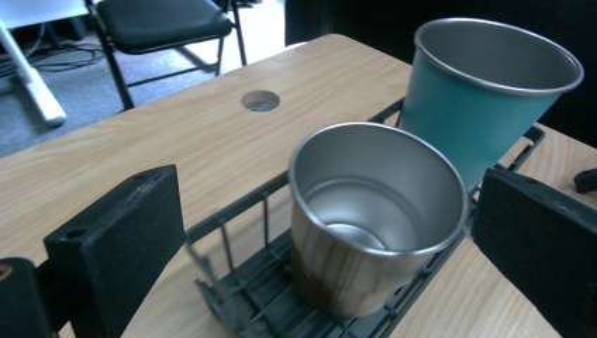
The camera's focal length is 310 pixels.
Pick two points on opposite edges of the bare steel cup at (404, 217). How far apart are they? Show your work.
True span ≈ 7.4 cm
Edge pixels: (292, 221), (466, 216)
Apparent span = √((466 - 292)² + (221 - 216)²) = 174 px
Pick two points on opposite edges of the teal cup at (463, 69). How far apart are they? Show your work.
True span ≈ 8.3 cm
Edge pixels: (420, 26), (524, 130)
Apparent span = √((524 - 420)² + (130 - 26)²) = 147 px
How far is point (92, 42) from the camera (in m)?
1.69
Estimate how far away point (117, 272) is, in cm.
6.4
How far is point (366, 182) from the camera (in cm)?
18.1
